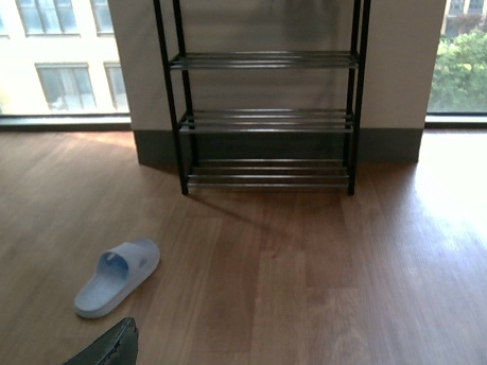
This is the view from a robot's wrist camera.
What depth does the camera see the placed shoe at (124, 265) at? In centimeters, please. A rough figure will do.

87

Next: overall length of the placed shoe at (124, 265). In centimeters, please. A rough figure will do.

21

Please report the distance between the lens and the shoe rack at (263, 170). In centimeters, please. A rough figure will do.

134

